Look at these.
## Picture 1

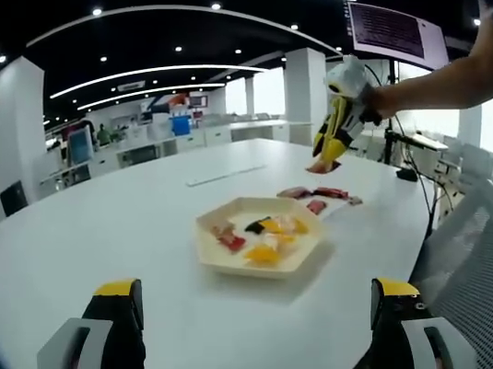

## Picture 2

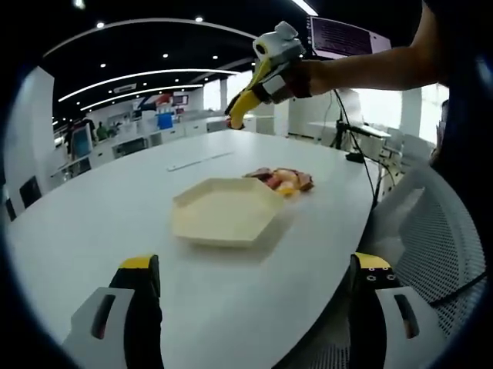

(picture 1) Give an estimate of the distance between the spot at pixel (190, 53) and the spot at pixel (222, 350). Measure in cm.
541.3 centimetres

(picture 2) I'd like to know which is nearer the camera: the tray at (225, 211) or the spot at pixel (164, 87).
the tray at (225, 211)

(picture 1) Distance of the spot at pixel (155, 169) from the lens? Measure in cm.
85.3 centimetres

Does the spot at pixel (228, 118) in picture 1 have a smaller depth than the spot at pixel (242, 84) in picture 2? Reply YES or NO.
YES

